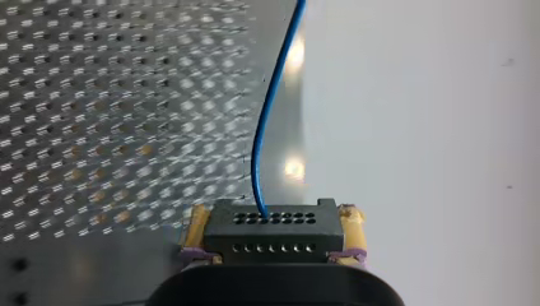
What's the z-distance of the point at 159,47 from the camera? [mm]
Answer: About 350mm
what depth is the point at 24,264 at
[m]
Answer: About 0.333m
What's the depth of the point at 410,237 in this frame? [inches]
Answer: About 17.3in
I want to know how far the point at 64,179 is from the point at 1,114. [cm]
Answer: About 7.4cm
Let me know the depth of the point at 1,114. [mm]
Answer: About 326mm
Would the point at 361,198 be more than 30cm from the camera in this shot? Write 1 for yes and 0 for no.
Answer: 1
